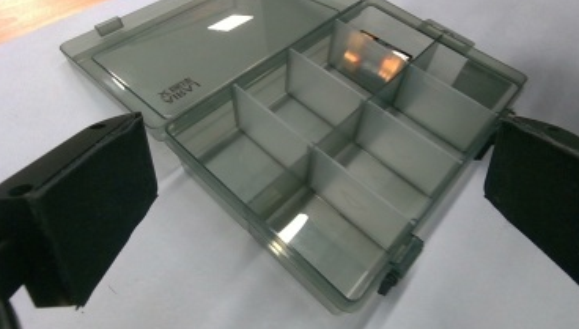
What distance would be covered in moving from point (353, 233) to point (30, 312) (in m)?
0.169

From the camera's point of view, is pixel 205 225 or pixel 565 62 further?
pixel 565 62

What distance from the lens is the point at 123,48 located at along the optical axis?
0.267 meters

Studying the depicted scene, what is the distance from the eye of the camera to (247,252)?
0.192 metres

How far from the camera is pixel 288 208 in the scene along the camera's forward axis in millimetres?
206

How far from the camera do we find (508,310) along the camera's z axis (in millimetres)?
181

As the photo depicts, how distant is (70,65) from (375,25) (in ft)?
0.787

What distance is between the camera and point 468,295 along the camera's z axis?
0.185m

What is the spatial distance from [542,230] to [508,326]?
14.0cm

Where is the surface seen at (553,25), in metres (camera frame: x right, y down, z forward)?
(0.265, -0.139, 0.328)

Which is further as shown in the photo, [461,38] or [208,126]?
[461,38]

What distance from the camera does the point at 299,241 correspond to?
0.196m

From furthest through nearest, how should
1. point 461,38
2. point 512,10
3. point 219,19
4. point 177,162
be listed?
point 512,10, point 219,19, point 461,38, point 177,162

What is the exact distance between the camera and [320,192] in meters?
0.207

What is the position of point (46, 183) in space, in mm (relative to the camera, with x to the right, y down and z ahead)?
(-41, 3, 59)

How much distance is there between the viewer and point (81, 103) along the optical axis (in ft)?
0.797

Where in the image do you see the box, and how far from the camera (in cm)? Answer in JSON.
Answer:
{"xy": [321, 162], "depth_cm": 18.4}

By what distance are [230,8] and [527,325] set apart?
1.034ft
